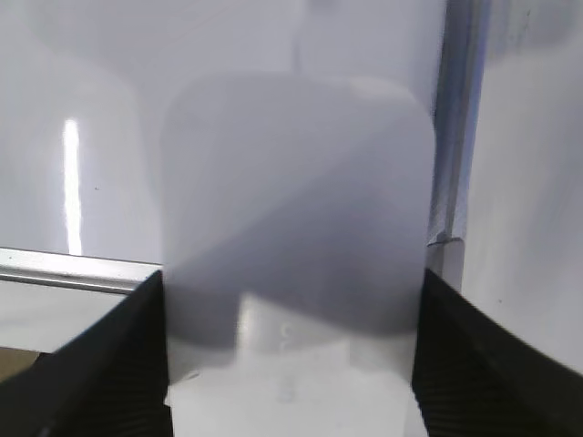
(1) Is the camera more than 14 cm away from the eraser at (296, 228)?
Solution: No
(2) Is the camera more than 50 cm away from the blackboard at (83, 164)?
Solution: No
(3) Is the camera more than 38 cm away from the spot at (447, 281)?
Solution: No
